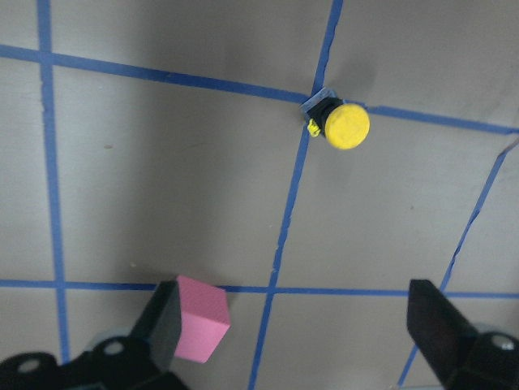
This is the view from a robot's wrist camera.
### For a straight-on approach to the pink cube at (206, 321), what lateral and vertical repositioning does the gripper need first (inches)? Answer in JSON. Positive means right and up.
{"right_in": -3.1, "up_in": -5.5}

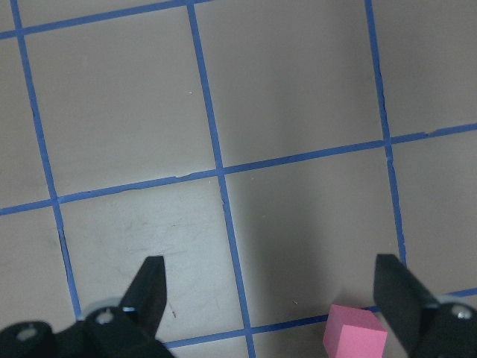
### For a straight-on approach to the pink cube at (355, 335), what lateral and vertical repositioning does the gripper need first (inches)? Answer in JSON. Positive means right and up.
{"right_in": 4.9, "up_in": -8.6}

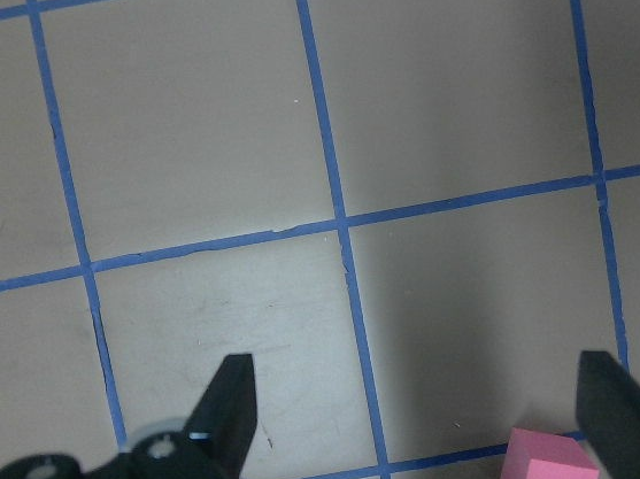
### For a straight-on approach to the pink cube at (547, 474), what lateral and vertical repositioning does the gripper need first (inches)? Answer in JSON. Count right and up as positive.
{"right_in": 4.9, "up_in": -8.6}

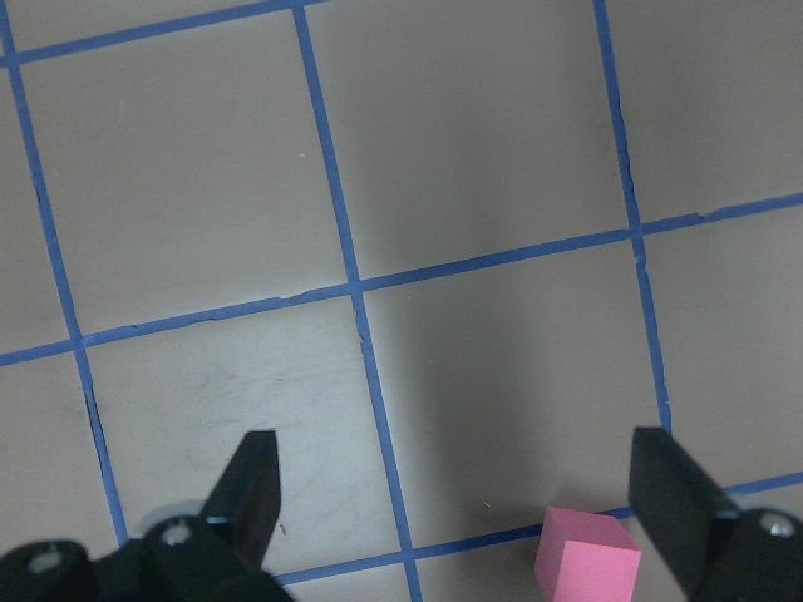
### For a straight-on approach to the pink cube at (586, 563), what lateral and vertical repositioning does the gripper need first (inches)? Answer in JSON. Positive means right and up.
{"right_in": 4.6, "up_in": -8.6}

